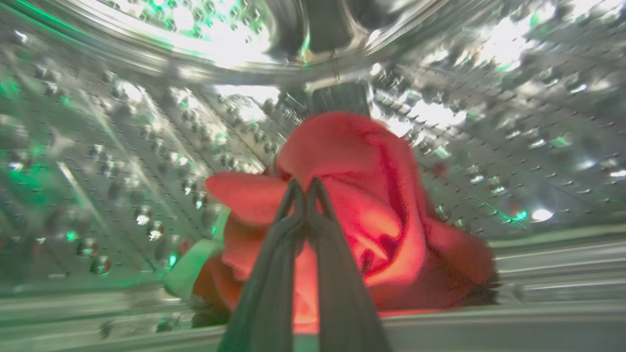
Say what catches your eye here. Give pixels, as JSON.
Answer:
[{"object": "plain red garment", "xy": [362, 205]}, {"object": "drum", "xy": [98, 146]}]

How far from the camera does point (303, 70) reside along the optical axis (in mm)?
329

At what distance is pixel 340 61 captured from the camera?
323 mm

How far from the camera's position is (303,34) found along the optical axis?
29.7 centimetres
